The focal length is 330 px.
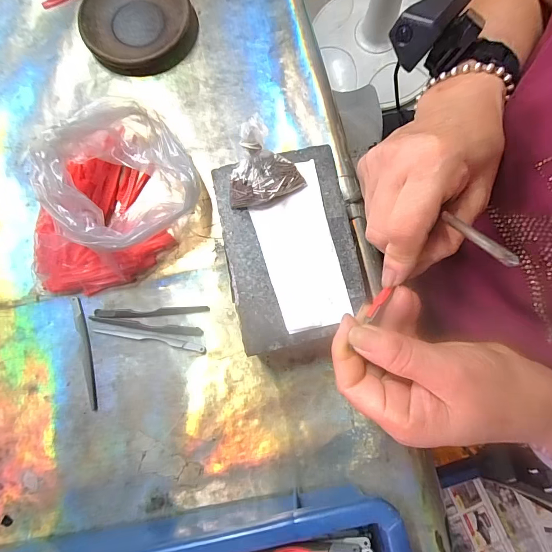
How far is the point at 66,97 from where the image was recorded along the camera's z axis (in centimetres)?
35.0

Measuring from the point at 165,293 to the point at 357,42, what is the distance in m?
0.89

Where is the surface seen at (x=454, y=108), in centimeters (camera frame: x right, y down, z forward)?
(11.0, -10.3, 20.6)

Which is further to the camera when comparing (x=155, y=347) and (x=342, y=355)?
(x=155, y=347)

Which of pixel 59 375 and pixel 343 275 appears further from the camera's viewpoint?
pixel 59 375

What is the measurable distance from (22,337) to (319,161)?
0.31 m

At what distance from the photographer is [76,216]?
26.5cm

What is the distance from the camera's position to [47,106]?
1.142 feet

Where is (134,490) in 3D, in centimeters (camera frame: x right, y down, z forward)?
(-12.0, 18.3, 28.5)

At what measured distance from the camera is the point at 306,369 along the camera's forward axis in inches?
11.75

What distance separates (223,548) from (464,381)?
0.18 m

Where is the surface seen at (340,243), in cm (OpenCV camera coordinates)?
(5.0, -2.5, 25.6)

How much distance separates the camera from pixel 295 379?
297mm

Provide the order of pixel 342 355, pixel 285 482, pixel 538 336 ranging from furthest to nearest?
pixel 285 482
pixel 538 336
pixel 342 355

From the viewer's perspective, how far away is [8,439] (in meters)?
0.29

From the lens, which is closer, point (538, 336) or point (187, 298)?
point (538, 336)

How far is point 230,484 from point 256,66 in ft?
1.33

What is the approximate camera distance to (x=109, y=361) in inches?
11.94

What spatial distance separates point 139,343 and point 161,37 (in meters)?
0.32

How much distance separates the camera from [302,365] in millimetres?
299

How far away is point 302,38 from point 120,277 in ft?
1.01

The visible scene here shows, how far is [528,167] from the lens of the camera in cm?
20.4

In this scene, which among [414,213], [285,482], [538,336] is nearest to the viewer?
[414,213]
